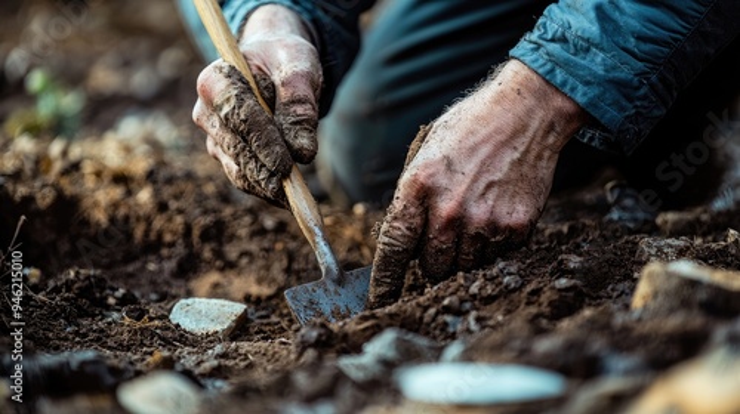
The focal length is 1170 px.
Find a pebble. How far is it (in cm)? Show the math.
Location: (478, 383)
Endpoints: (395, 380), (564, 385)
Size in the image = √((564 − 395)² + (385 − 380)²) = 169 px
Actual size ≈ 10.0 cm
Depth = focal length × actual size / size in the image = 1170 × 10.0 / 169 = 69.2 cm
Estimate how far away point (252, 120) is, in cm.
98.2
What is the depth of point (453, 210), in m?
0.942
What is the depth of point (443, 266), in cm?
96.0
